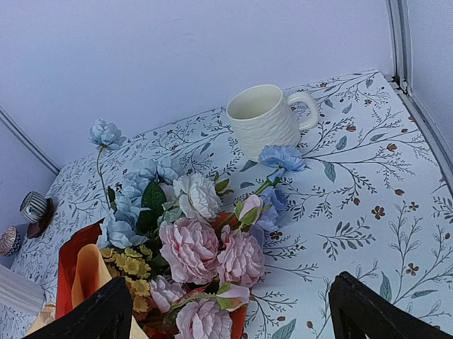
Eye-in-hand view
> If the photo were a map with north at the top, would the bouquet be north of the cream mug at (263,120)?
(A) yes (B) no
B
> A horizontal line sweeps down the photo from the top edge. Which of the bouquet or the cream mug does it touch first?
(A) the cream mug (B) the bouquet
A
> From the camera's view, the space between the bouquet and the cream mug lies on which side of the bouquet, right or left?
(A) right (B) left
A
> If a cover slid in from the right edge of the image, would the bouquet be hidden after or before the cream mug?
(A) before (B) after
B
